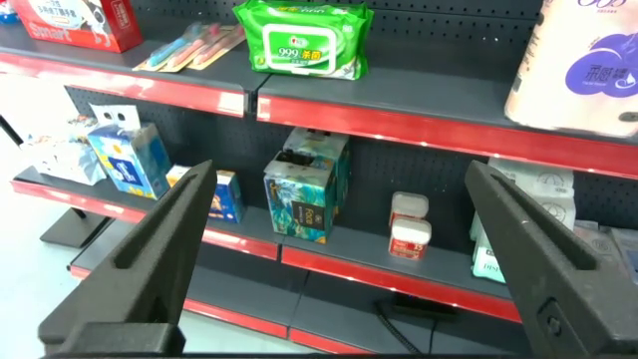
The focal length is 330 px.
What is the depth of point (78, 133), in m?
0.887
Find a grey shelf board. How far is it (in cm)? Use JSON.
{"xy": [242, 283], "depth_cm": 105.4}
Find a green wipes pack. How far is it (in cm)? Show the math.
Pixel: (304, 35)
Opposite edges: (246, 37), (364, 42)
Size in the image = √((364 - 246)² + (42 - 37)²) = 118 px
True size ≈ 18.6 cm
Distance from the camera = focal length × true size / size in the image = 330 × 18.6 / 118 = 52.0 cm
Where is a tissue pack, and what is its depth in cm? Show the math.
Pixel: (130, 150)
Opposite edges: (120, 128), (149, 198)
Size in the image = √((149 - 120)² + (198 - 128)²) = 76 px
True size ≈ 18.6 cm
Distance from the camera = focal length × true size / size in the image = 330 × 18.6 / 76 = 80.8 cm
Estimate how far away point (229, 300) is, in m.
1.003
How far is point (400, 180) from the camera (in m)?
0.893
